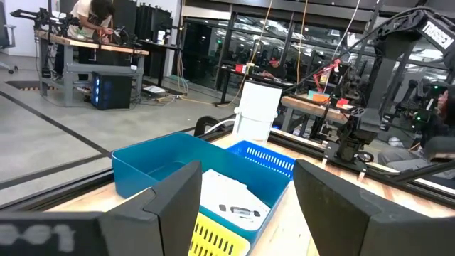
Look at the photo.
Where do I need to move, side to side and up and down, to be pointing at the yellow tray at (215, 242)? It needs 26 mm to the left and 161 mm down.
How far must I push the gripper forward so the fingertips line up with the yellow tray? Still 113 mm.
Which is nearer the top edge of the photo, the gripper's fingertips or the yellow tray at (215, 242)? The gripper's fingertips are closer to the top edge than the yellow tray at (215, 242).
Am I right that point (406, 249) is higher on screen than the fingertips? No.
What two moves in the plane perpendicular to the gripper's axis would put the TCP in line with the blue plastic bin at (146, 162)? The sideways and vertical offset from the gripper's axis to the blue plastic bin at (146, 162) is 167 mm to the left and 148 mm down.
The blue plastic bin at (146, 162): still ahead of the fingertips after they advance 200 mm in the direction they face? yes
